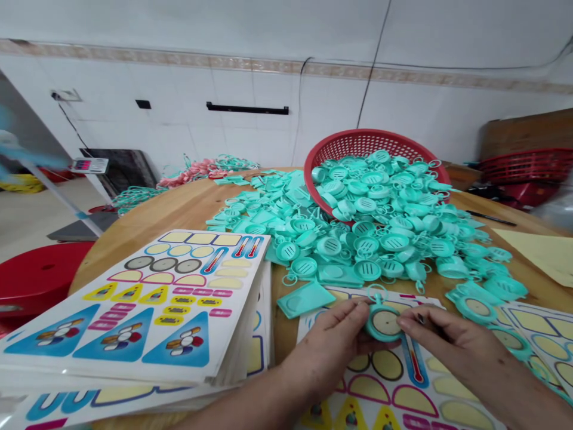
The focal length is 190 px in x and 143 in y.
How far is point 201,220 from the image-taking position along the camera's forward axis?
1.783ft

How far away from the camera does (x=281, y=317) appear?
272 millimetres

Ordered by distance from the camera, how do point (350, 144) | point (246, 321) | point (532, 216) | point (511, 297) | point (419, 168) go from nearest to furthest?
point (246, 321) < point (511, 297) < point (419, 168) < point (350, 144) < point (532, 216)

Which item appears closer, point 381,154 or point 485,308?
point 485,308

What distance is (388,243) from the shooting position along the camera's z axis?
33.9cm

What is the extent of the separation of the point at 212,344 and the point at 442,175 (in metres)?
0.65

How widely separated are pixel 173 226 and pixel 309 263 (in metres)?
0.38

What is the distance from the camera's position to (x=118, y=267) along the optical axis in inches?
12.09

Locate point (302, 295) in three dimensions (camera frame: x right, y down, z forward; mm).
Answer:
(26, 177, 299)

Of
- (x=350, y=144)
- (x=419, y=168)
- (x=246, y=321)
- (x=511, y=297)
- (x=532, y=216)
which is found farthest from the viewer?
(x=532, y=216)

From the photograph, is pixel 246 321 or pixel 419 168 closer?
pixel 246 321

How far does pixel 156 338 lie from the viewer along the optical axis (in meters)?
0.20

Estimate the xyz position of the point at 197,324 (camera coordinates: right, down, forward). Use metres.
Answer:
(-0.102, 0.168, 0.220)

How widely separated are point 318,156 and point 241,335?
0.52 m

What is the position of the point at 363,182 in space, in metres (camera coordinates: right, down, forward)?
(0.187, -0.104, 0.440)

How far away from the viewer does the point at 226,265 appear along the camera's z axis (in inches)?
12.27

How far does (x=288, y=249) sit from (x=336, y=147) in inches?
16.31

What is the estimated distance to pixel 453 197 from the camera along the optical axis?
28.12 inches

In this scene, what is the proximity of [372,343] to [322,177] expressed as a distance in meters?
0.43

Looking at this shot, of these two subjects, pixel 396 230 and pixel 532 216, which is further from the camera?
pixel 532 216

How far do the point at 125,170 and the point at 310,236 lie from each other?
1.90 meters

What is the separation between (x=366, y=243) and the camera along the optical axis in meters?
0.37

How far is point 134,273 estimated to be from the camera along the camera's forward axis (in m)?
0.29
